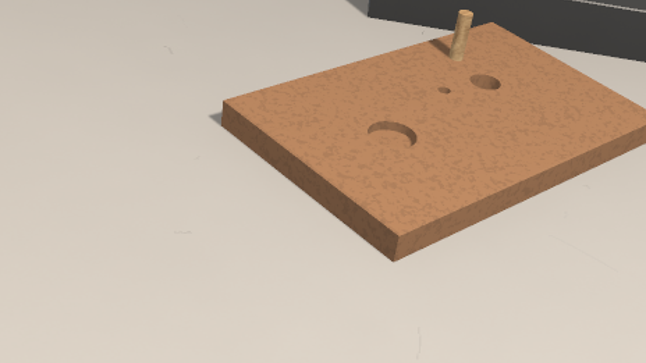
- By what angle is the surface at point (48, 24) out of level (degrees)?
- 0°
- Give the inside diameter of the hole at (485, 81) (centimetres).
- 1 cm
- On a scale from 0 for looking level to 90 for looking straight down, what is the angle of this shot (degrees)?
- 34°
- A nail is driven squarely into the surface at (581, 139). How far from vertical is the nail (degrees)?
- 0°
